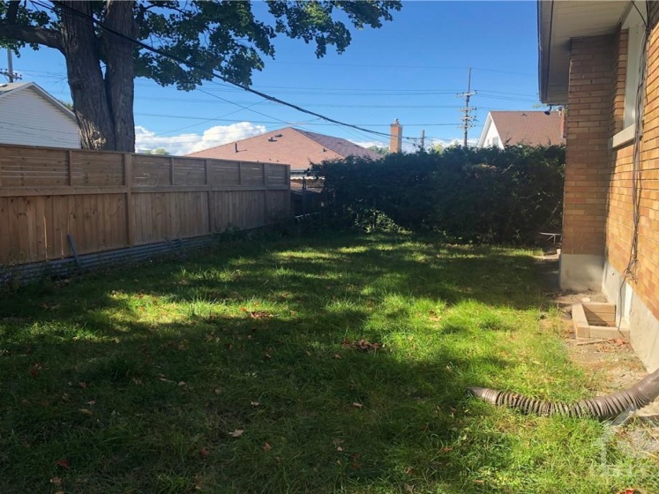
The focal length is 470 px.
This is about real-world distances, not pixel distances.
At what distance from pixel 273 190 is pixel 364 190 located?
9.45ft

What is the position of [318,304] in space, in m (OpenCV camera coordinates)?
(-0.14, 0.72, 5.81)

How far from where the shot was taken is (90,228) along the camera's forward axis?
26.6 feet

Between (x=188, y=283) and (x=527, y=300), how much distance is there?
4.80 metres

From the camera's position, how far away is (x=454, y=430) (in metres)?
2.93

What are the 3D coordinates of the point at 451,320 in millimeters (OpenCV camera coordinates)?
(1348, 817, 5177)

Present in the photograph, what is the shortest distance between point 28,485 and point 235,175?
1075 centimetres

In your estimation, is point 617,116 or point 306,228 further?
point 306,228

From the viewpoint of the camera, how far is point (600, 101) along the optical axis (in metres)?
6.21

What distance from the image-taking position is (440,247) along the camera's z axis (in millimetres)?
11402

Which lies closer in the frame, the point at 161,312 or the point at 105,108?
the point at 161,312

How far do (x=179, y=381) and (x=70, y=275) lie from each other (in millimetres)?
4740

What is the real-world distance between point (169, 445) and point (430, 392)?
1846 millimetres

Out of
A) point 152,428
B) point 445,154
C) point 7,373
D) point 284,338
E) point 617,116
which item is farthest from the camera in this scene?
point 445,154

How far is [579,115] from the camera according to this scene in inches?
249

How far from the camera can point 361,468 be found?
2556 millimetres

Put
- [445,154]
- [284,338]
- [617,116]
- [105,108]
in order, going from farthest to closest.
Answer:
[445,154] > [105,108] > [617,116] > [284,338]

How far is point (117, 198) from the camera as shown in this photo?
8682 mm

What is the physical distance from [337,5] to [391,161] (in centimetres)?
560

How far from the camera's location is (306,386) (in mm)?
3587

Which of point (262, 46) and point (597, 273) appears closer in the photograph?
point (597, 273)

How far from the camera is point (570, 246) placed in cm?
651

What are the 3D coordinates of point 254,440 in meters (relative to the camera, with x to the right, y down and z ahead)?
(-0.46, 1.18, 2.84)
